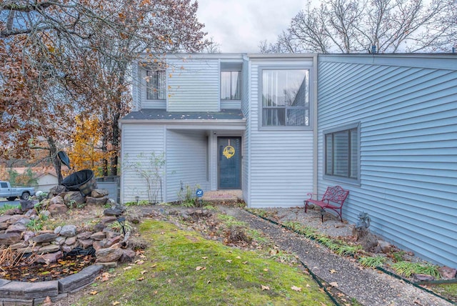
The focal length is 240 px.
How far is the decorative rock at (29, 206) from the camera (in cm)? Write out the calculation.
Edges: (19, 202), (38, 202)
Actual size ≈ 37.4 cm
Size in the image = 38 - 19 = 19 px
Depth = focal length × actual size / size in the image = 240 × 37.4 / 19 = 472.4 cm
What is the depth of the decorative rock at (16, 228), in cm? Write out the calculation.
Edges: (5, 229), (26, 229)
Actual size ≈ 32.7 cm
Size in the image = 26 - 5 = 21 px
Depth = focal length × actual size / size in the image = 240 × 32.7 / 21 = 373.7 cm
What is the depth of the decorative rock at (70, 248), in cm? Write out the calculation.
Edges: (62, 247), (76, 245)
Actual size ≈ 23.1 cm
Size in the image = √((76 - 62)² + (247 - 245)²) = 14 px
Depth = focal length × actual size / size in the image = 240 × 23.1 / 14 = 396.0 cm
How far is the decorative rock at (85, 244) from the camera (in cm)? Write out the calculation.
Edges: (78, 244), (92, 243)
Actual size ≈ 22.3 cm
Size in the image = √((92 - 78)² + (244 - 243)²) = 14 px
Depth = focal length × actual size / size in the image = 240 × 22.3 / 14 = 382.3 cm
